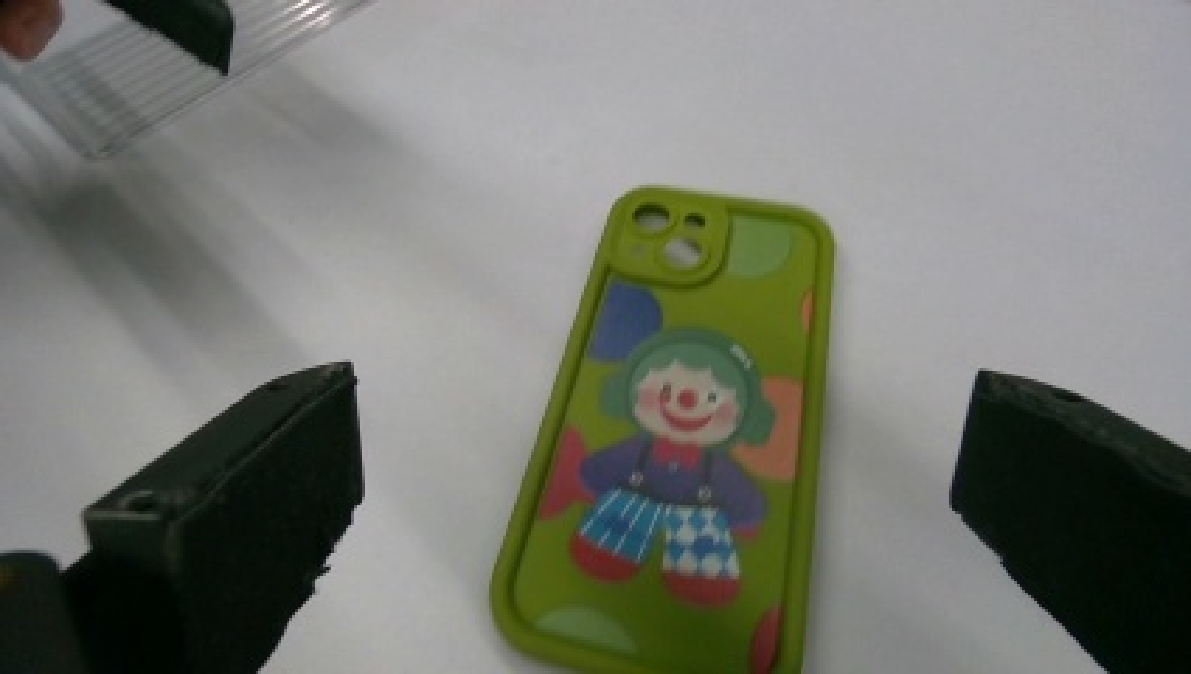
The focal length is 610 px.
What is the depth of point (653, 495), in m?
0.159
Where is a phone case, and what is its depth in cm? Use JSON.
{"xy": [650, 579], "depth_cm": 14.8}
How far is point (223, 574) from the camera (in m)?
0.060
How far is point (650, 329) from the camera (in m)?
0.186
